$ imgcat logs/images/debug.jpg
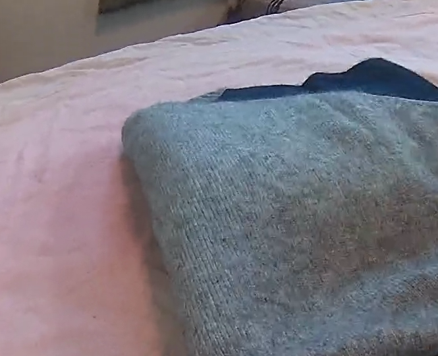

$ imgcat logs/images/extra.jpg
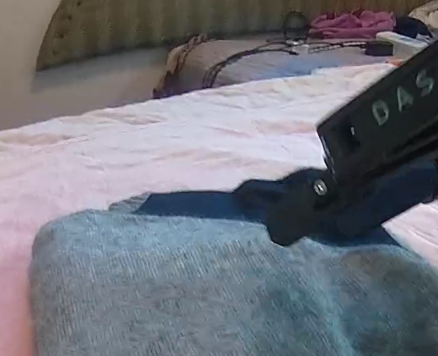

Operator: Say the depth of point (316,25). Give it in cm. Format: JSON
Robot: {"value_cm": 148}
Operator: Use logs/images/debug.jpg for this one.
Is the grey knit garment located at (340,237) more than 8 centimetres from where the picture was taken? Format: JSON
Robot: {"value": true}
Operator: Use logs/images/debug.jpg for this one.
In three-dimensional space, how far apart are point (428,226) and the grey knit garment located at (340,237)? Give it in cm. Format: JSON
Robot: {"value_cm": 4}
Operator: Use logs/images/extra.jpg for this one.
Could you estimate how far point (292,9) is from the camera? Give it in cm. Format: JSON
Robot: {"value_cm": 150}
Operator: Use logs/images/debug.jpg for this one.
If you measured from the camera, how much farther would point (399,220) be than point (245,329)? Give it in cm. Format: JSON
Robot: {"value_cm": 4}
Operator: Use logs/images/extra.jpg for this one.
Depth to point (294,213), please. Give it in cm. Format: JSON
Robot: {"value_cm": 17}
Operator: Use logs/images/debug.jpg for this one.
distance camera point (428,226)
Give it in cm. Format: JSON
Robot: {"value_cm": 17}
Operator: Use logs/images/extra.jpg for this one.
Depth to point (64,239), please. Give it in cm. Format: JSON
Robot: {"value_cm": 25}
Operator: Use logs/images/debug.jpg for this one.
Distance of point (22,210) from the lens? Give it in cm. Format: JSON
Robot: {"value_cm": 31}
